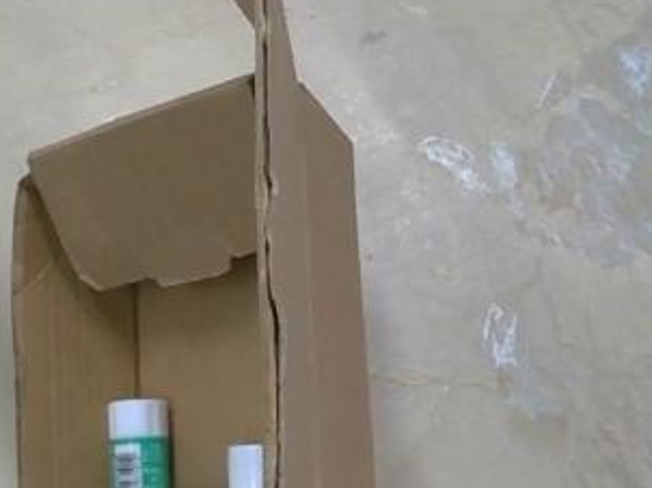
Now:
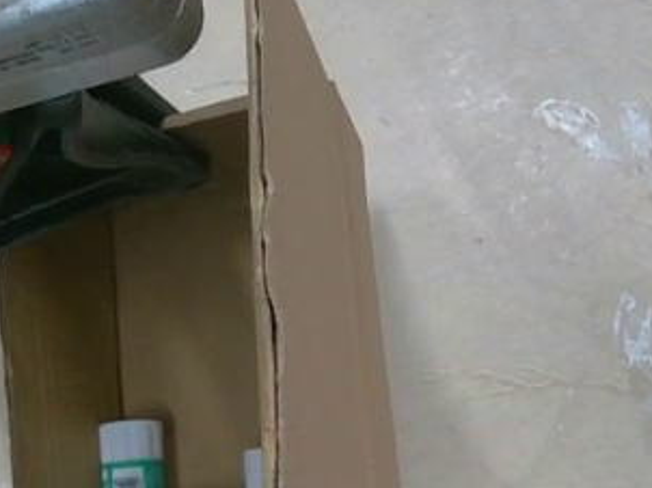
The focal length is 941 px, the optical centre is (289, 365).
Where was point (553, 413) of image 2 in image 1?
[431, 407]
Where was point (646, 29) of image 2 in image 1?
[512, 80]
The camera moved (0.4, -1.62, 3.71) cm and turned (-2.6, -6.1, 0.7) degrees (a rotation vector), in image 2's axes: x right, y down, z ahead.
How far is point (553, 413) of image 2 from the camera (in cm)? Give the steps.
Same point in image 1: (431, 407)
Lens distortion: small
Without the rotation = (431, 407) rotated by (2.6, 6.1, -0.7) degrees = (536, 362)
Parallax in y = 362 - 413 = -51 px
Pixels from centre = 362 - 365 = -3 px
Depth = (focal length × move down - pixels from centre × move ahead) / parallax = (941 × (-1.62) - (-3) × 3.71) / (-51) = (-1524.42 - (-11.13)) / (-51) = -1513.29 / (-51) = 29.7 cm
